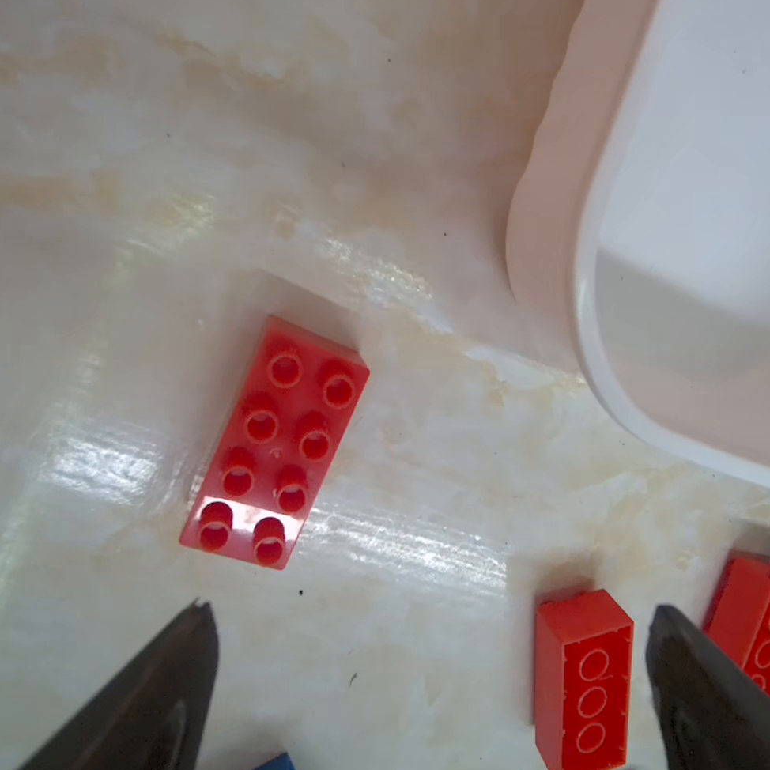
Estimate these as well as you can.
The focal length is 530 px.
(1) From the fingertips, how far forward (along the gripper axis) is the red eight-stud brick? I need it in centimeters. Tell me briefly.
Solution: Roughly 6.4 centimeters.
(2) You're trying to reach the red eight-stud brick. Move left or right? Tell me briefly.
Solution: Looks like left.
